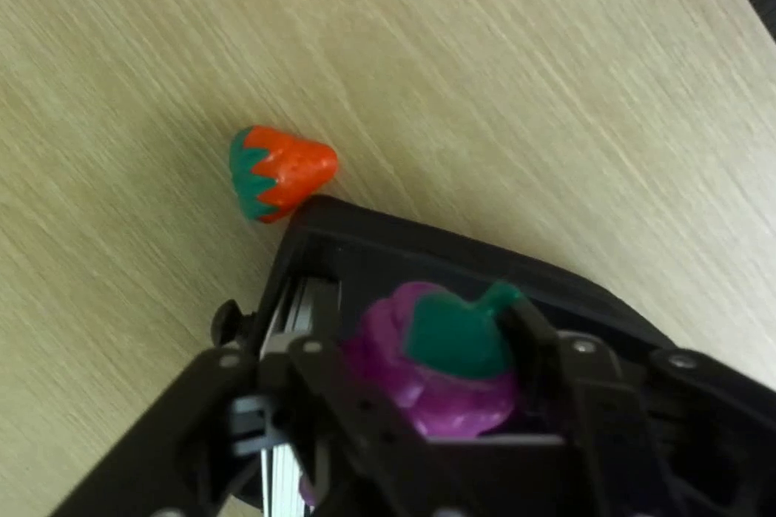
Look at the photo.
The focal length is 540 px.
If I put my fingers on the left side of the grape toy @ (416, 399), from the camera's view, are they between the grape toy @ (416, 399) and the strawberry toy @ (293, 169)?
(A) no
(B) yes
B
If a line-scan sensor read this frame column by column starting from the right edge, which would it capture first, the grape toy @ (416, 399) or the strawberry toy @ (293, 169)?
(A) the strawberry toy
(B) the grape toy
B
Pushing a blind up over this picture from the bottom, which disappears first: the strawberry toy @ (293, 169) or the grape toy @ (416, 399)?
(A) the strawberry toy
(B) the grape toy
B
